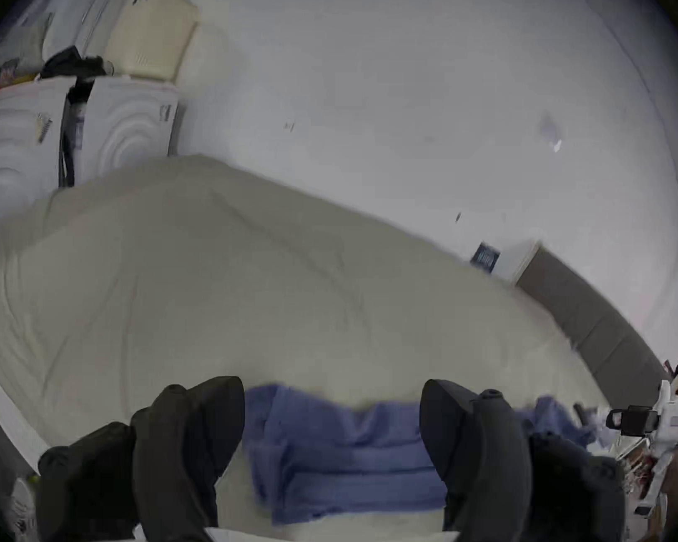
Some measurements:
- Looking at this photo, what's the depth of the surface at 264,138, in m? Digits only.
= 1.025
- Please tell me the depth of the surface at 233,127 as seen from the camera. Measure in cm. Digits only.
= 99.6
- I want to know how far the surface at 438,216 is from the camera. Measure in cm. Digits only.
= 116.0
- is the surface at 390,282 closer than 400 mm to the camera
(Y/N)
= N
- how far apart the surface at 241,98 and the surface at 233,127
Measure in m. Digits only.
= 0.161
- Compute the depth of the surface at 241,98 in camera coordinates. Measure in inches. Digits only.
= 36.3
